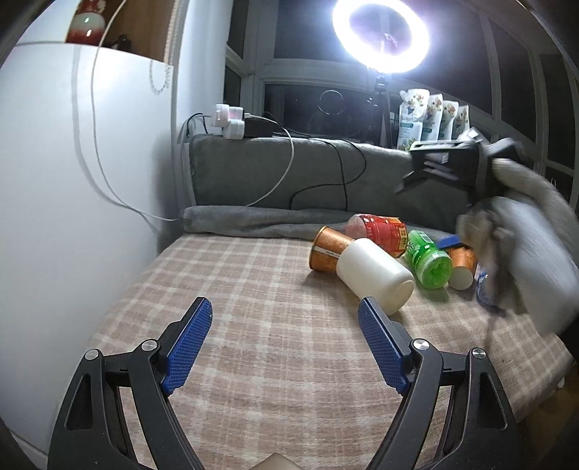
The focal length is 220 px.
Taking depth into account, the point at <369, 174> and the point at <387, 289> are 26.8 cm apart.
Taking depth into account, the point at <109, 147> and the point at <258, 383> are 38.3 cm apart.
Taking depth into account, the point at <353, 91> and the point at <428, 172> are 107.8 cm apart.
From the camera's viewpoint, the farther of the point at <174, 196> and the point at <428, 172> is the point at <174, 196>.
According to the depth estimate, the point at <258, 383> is 17.4 cm from the camera.
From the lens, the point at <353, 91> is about 95.8 cm away.
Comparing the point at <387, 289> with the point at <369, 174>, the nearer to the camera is the point at <387, 289>.
